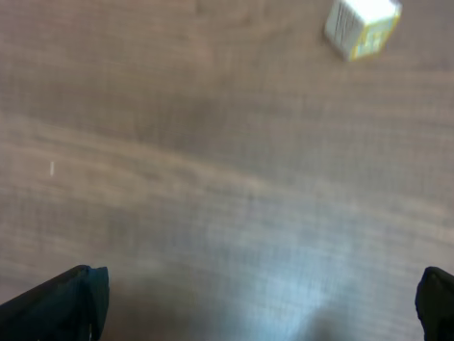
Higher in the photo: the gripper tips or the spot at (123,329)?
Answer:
The gripper tips are higher in the photo.
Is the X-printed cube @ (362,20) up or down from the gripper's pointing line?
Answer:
It's up in the gripper's frame.
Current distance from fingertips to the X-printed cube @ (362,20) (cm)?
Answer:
Something like 17.2 cm.
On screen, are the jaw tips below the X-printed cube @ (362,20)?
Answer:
Yes.
